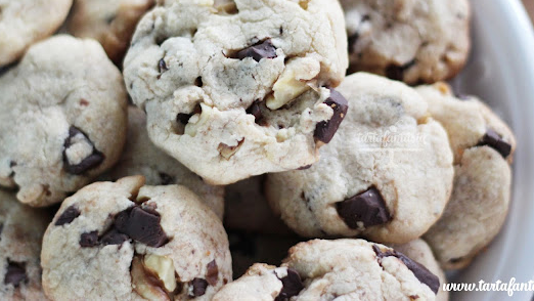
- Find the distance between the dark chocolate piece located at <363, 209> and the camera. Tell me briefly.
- Somewhere near 22.3 cm.
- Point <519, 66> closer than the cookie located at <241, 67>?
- nope
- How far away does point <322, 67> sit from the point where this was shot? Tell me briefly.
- 21.2 cm from the camera.
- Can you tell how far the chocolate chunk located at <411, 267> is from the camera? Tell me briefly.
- I'd estimate 21.7 cm.
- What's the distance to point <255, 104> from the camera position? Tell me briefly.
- About 21.2 cm.
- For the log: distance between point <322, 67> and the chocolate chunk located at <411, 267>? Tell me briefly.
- 5.2 cm
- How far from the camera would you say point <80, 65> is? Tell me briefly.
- I'd say 23.6 cm.
